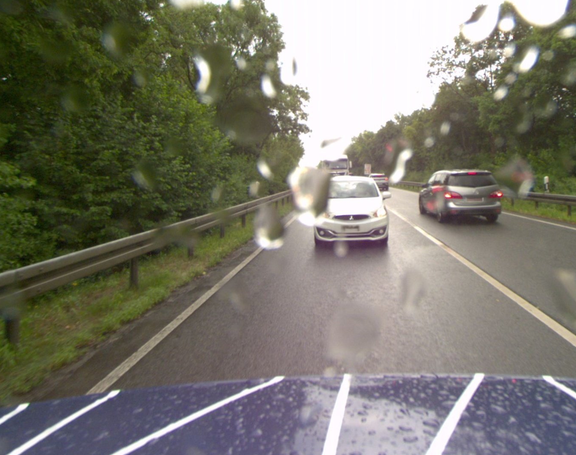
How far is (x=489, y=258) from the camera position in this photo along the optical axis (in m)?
6.94

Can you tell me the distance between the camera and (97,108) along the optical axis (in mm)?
7879

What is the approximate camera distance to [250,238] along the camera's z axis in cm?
1037

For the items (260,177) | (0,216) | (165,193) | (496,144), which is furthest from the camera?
(496,144)

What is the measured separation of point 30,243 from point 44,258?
34cm

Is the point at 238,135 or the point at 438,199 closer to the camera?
the point at 438,199

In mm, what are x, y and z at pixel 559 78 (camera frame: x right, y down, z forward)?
(11582, -6265, 14342)

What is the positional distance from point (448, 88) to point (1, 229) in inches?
1266

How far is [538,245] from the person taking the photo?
782 centimetres

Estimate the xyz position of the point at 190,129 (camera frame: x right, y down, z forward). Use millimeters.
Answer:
(-2525, -2681, 10805)

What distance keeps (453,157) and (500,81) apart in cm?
1100

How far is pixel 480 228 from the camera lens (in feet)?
34.4

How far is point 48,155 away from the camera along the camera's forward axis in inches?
309

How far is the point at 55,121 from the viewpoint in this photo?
330 inches

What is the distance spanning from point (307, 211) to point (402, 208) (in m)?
4.36

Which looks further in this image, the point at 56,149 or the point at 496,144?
the point at 496,144

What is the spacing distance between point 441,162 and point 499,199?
29.9m

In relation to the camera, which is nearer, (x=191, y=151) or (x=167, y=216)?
(x=167, y=216)

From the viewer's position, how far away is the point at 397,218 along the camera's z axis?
13.5m

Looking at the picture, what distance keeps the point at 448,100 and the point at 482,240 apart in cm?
2013

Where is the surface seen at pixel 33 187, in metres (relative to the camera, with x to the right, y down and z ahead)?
(-4.22, -0.75, 7.38)

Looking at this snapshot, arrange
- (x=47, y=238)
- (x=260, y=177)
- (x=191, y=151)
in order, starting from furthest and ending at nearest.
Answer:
(x=260, y=177) > (x=191, y=151) > (x=47, y=238)

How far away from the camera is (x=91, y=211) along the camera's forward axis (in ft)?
26.8
